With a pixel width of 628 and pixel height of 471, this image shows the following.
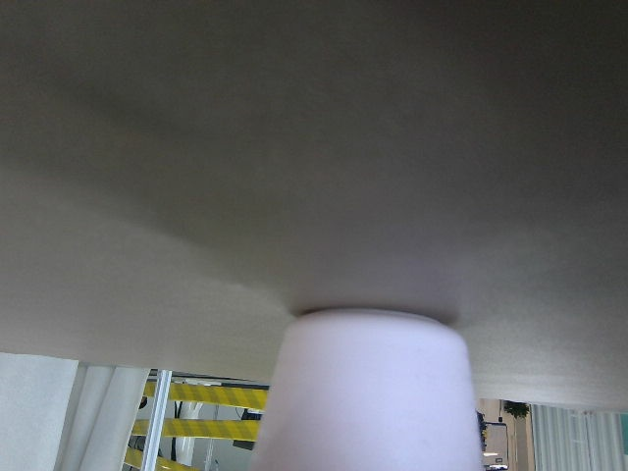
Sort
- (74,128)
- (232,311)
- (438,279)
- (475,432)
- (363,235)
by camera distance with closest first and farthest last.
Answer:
(74,128) → (363,235) → (438,279) → (475,432) → (232,311)

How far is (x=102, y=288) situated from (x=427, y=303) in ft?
0.317

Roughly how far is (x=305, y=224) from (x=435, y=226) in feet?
0.066

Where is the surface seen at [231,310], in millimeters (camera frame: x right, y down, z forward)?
(-28, 25, 155)

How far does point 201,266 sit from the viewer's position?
0.343 ft

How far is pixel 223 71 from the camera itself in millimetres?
41

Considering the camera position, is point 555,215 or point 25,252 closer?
point 555,215

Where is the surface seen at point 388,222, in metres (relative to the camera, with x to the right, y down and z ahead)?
(0.011, -0.002, 0.070)

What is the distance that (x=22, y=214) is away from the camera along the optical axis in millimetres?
81

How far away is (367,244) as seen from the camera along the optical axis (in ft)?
0.263

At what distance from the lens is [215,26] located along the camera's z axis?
0.120ft

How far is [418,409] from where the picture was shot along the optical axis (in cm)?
10.3

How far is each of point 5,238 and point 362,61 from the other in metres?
0.092

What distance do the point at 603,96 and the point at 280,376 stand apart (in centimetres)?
9.7

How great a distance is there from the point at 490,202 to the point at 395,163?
0.053ft

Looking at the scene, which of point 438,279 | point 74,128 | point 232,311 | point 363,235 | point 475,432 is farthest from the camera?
point 232,311

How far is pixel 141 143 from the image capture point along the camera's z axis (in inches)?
2.15

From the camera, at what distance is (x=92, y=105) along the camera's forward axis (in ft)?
0.158

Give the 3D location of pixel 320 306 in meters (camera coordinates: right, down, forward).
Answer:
(0.002, 0.020, 0.133)

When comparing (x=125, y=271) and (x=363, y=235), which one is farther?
(x=125, y=271)

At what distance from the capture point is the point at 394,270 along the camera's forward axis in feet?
0.306

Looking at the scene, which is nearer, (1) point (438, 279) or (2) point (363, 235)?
(2) point (363, 235)

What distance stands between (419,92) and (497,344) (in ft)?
0.508
